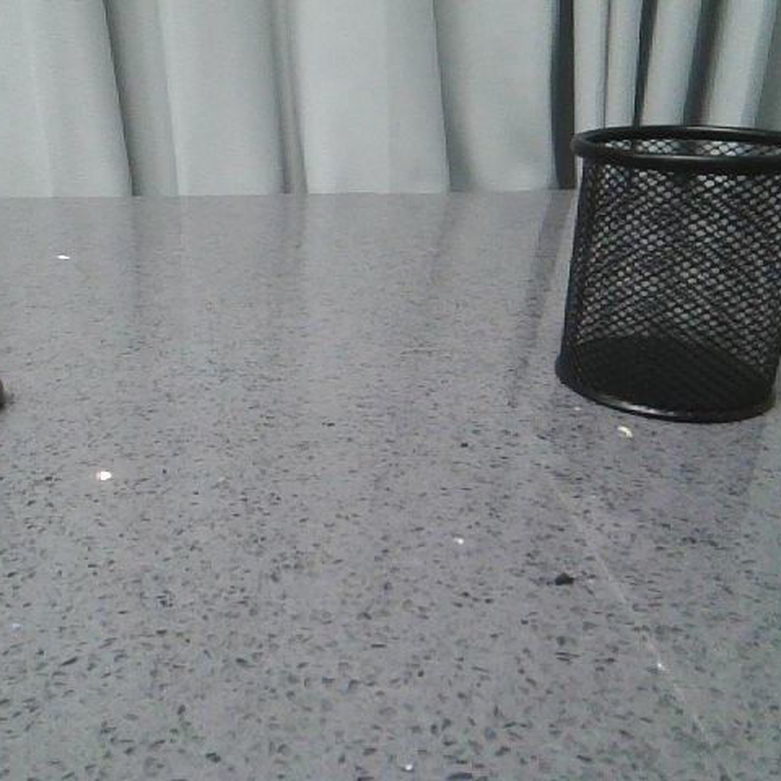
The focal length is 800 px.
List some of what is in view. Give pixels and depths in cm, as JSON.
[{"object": "black mesh metal bucket", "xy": [679, 288], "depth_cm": 28.1}, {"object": "pale grey curtain", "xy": [46, 96], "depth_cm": 67.1}]
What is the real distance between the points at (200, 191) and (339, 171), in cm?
12.3
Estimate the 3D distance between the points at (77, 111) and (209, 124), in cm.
11.1
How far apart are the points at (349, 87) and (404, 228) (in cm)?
12.9
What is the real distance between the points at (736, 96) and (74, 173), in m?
0.576
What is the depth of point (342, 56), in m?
0.668
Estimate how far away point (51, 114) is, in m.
0.677
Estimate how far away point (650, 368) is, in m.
0.295
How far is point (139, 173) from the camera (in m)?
0.742
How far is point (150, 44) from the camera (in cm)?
69.8
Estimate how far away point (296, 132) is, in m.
0.738
